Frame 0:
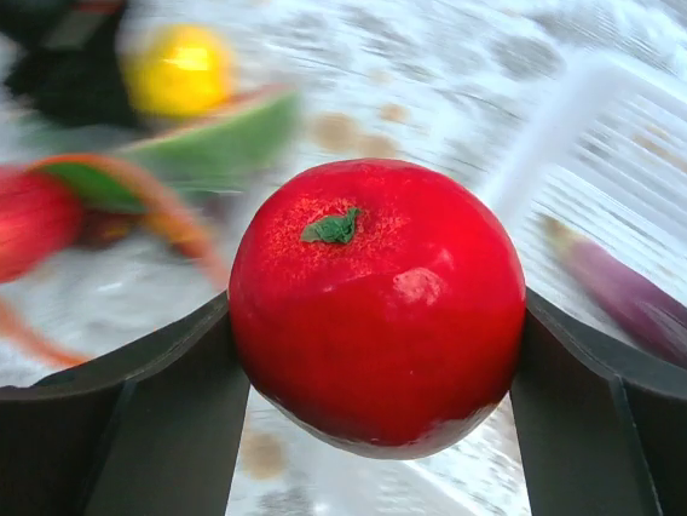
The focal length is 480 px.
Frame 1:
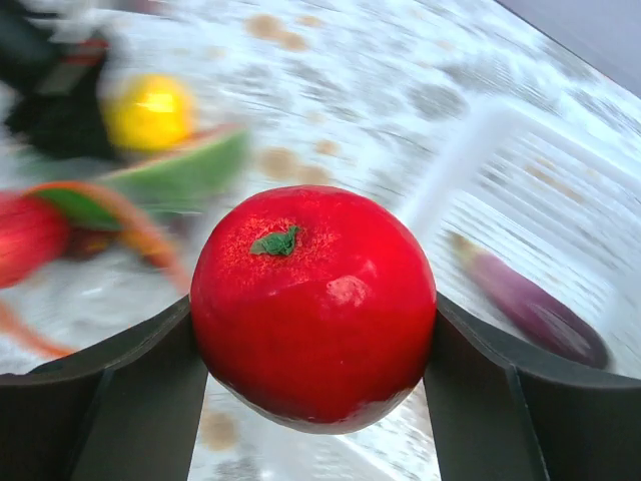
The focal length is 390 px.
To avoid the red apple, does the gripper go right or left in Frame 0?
right

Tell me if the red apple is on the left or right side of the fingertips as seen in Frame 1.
left

